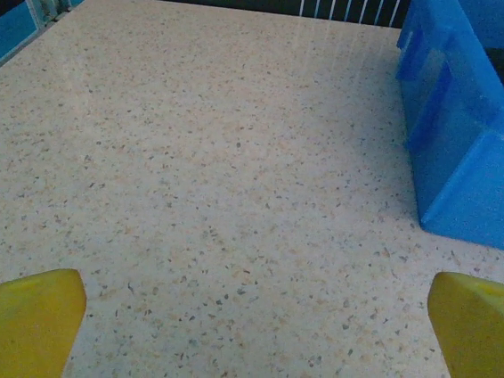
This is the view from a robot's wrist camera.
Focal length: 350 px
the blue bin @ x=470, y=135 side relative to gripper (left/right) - Right
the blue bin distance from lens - 0.156 m
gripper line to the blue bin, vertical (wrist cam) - Up: 0.013 m
